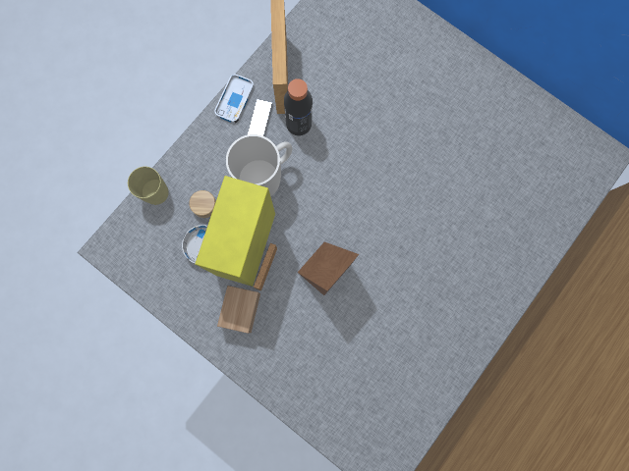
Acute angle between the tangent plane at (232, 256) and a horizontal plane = 0 deg
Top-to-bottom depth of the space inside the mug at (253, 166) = 0.10 m
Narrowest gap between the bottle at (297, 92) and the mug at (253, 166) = 0.04 m
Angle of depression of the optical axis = 80 deg
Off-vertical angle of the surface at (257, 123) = 90 deg
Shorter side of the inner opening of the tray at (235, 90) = 0.04 m
